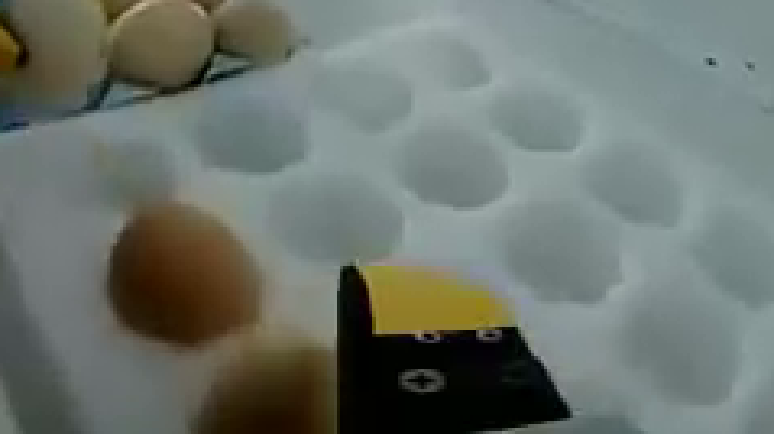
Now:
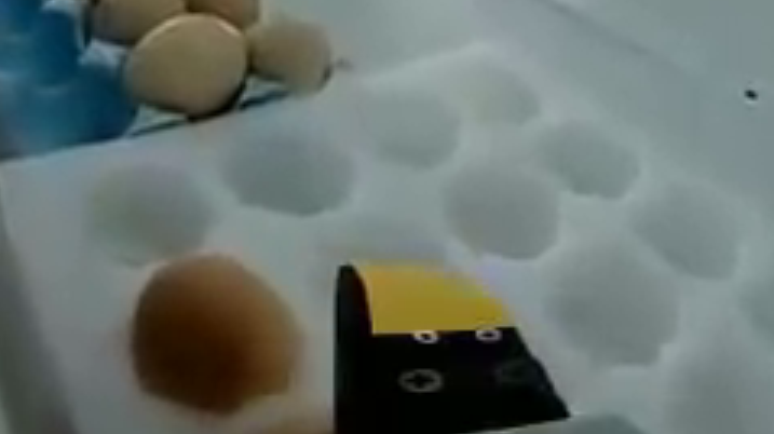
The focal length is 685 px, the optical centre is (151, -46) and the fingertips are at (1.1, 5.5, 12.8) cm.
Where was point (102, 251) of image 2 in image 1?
[81, 215]
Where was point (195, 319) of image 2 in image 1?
[163, 258]
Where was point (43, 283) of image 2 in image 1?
[29, 253]
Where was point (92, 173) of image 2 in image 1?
[71, 144]
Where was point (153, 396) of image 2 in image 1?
[129, 335]
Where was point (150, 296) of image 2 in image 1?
[122, 243]
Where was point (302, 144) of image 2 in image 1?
[265, 111]
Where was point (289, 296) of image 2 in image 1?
[252, 241]
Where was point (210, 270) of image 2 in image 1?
[178, 218]
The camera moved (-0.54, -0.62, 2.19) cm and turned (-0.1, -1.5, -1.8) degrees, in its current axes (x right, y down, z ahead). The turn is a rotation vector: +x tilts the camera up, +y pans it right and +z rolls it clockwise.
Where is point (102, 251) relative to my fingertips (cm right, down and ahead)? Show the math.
Same point in image 1: (81, 215)
Lens distortion: too large to triangulate
Depth by eye ~ 18.7 cm
Right of the camera ~ -1.4 cm
Down from the camera ~ 8.7 cm
From the fingertips = (right, down, depth) - fingertips = (-1.4, 8.7, 18.7) - (1.1, 5.5, 12.8) = (-2.5, 3.2, 5.9) cm
Between the fingers? no
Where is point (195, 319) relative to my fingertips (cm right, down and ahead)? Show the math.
Same point in image 1: (163, 258)
Lens distortion: too large to triangulate
Depth by eye ~ 14.3 cm
Right of the camera ~ 1.0 cm
Down from the camera ~ 8.5 cm
From the fingertips = (right, down, depth) - fingertips = (1.0, 8.5, 14.3) - (1.1, 5.5, 12.8) = (-0.1, 3.0, 1.5) cm
Between the fingers? no
